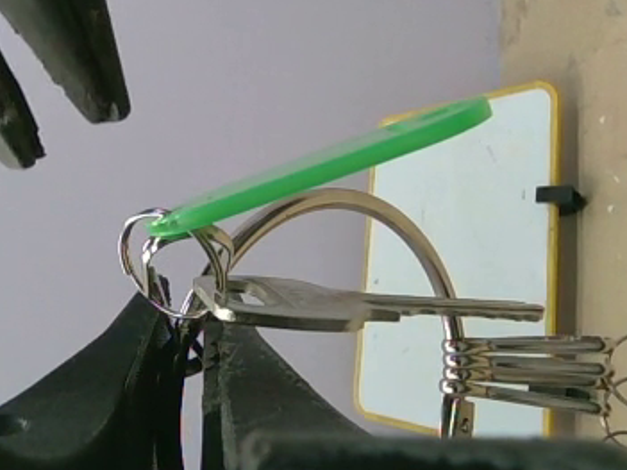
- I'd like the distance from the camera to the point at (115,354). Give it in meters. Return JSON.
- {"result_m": 0.097}
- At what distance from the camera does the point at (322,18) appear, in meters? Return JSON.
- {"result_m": 0.804}
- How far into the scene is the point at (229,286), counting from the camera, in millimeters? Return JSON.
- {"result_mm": 129}
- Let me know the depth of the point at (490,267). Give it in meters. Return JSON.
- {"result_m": 0.610}
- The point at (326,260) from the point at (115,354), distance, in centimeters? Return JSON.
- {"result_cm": 65.0}
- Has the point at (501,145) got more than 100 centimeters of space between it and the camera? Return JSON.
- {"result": false}
